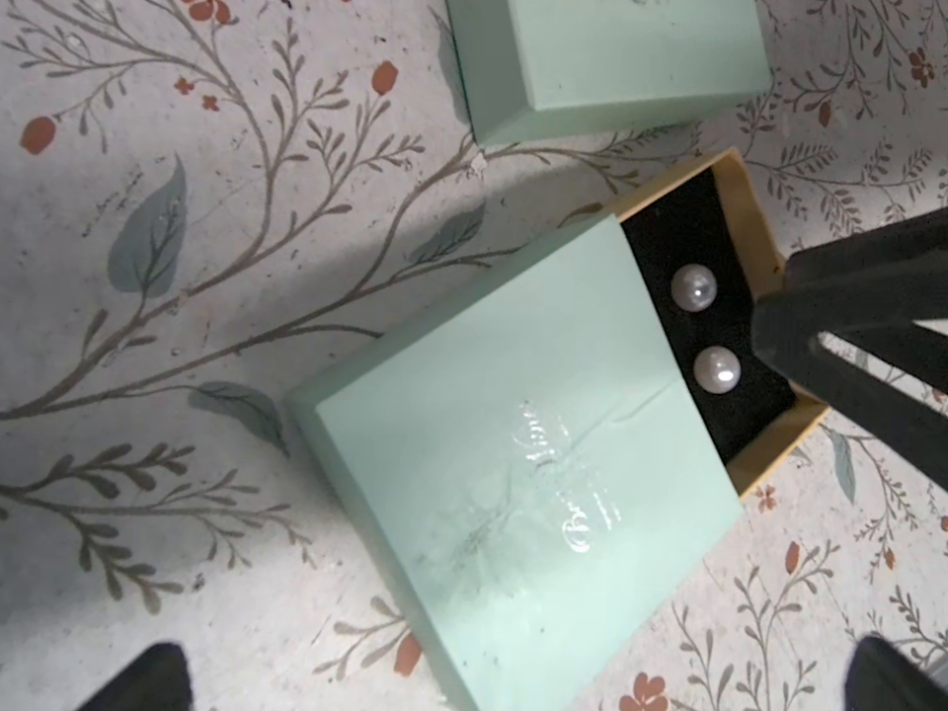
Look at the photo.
How far am I from the mint-green jewelry box at (x=509, y=440), measured at the fingertips? The mint-green jewelry box at (x=509, y=440) is 6.7 cm away.
